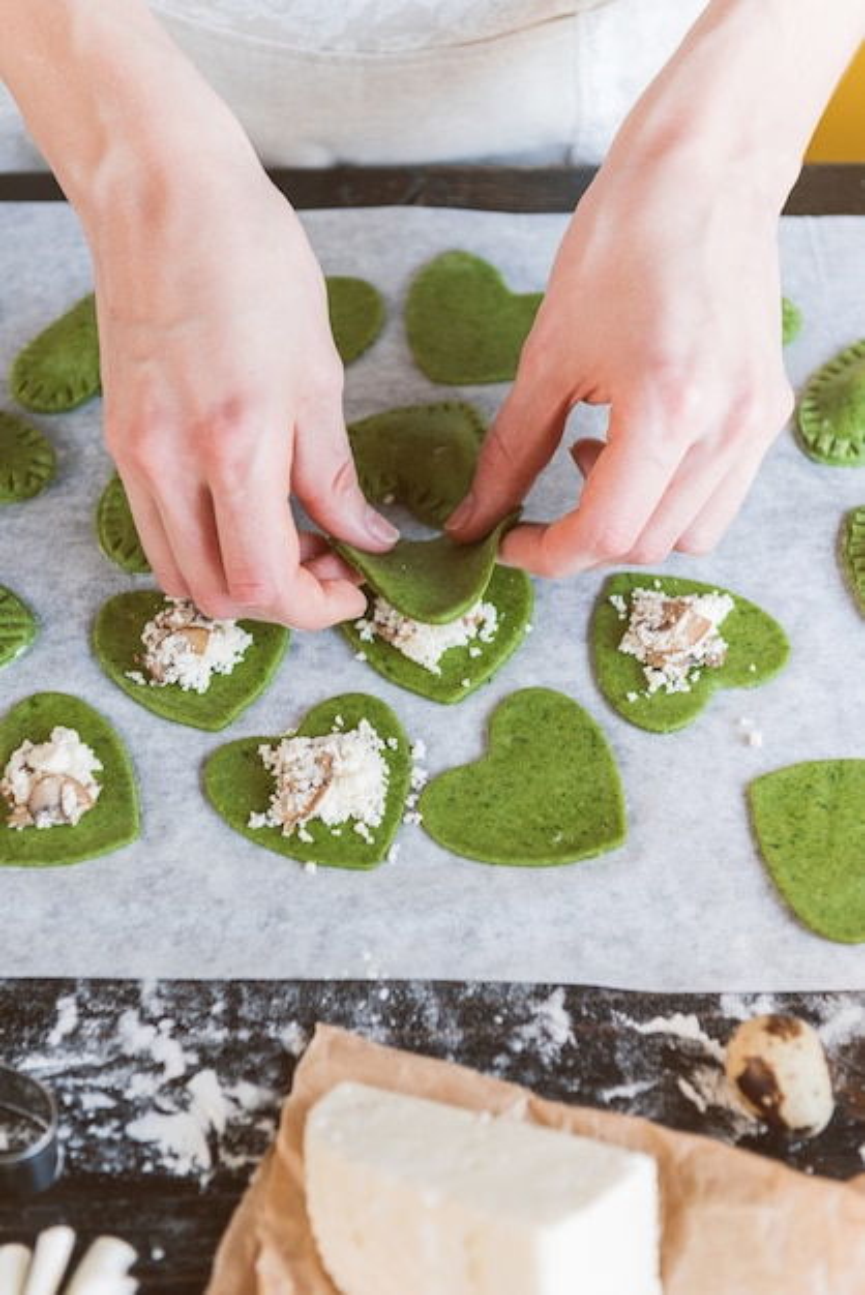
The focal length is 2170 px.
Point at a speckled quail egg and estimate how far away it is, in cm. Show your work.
Pixel: (781, 1074)
Endpoints: (746, 1020), (818, 1132)
Size in pixels = sqrt((818 - 746)^2 + (1132 - 1020)^2) = 133 px
True size ≈ 3.3 cm
Depth = focal length * true size / size in pixels = 2170 * 3.3 / 133 = 53.8 cm
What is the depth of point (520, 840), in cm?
58.9
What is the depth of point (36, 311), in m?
0.704
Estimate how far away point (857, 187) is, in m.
0.723
